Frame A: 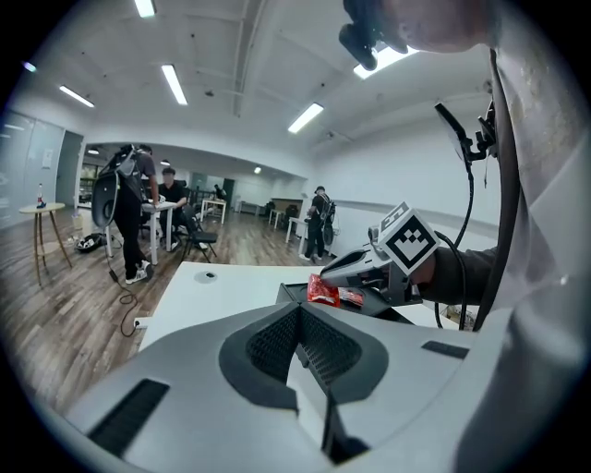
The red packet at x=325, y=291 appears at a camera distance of 23 centimetres.
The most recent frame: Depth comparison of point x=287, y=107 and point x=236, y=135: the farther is point x=236, y=135.
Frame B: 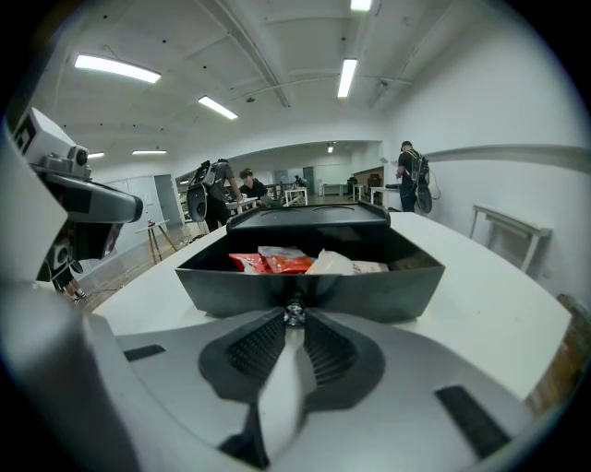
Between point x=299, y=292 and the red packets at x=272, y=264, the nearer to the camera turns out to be point x=299, y=292.
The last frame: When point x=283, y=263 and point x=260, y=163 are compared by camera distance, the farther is point x=260, y=163.
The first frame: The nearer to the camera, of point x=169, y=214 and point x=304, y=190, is point x=169, y=214.
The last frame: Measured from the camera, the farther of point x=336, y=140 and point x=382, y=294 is point x=336, y=140.
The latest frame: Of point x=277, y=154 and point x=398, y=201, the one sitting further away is point x=277, y=154.
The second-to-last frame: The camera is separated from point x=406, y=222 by 15 centimetres.
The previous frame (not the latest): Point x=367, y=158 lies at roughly 262 centimetres from the camera.
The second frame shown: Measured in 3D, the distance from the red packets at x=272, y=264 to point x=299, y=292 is 6 centimetres.
